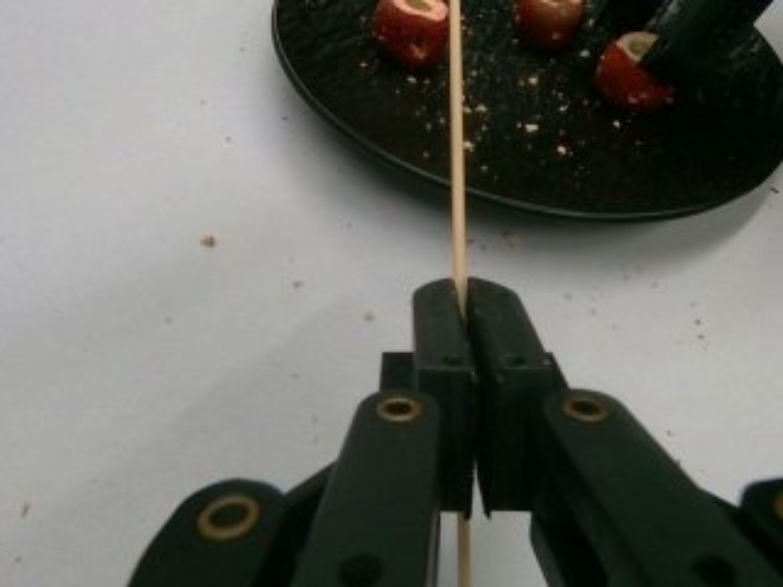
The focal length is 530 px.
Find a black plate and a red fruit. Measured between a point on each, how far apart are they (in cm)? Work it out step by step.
Black plate: pixel (581, 160), depth ≈ 18.7 cm
Red fruit: pixel (632, 89), depth ≈ 20.1 cm
Difference in the image plane ≈ 3.9 cm
Depth difference = 20.1 − 18.7 = 1.4 cm
Straight-line distance = √(difference in the image plane² + depth difference²) = √(3.9² + 1.4²) = 4.1 cm
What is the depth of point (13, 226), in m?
0.16
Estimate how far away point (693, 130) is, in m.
0.20
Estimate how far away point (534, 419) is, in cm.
7.3
